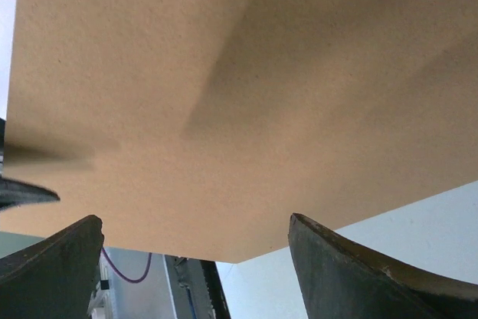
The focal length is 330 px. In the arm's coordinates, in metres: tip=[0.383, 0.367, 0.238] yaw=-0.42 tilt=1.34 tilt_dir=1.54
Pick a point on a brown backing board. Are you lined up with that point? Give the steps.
Brown backing board: pixel (217, 113)
Going straight down, the gripper lands at: (427, 234)
Error right in the picture ≈ 0.004 m
Error up in the picture ≈ 0.051 m
Picture right, in the arm's axes = (cos(yaw), sin(yaw)) = (cos(-0.42), sin(-0.42)) = (0.913, -0.408)
Picture up, in the arm's axes = (-sin(yaw), cos(yaw)) = (0.408, 0.913)
Move = error right × picture right + error up × picture up = 0.004 × (0.913, -0.408) + 0.051 × (0.408, 0.913) = (0.024, 0.045) m
Target = tip + move = (0.383, 0.367) + (0.024, 0.045) = (0.407, 0.412) m
Distance to move = √(0.024² + 0.045²) = 0.051 m
Lined up (within 0.02 m)? 0.051 ≥ 0.02, so no
